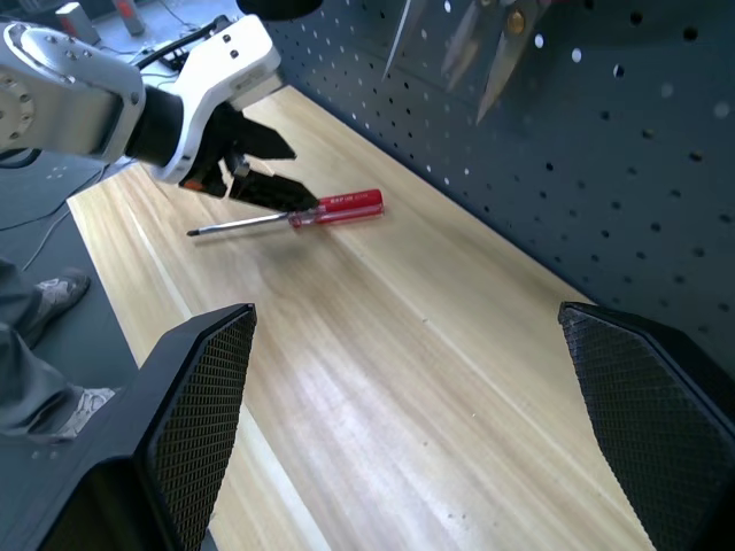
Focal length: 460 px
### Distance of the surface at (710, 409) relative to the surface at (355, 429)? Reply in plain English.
The distance is about 9.8 inches.

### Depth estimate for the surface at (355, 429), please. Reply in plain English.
It's about 11.5 inches away.

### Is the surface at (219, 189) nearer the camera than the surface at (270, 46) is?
No

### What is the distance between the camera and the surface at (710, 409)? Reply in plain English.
2.5 inches, roughly.

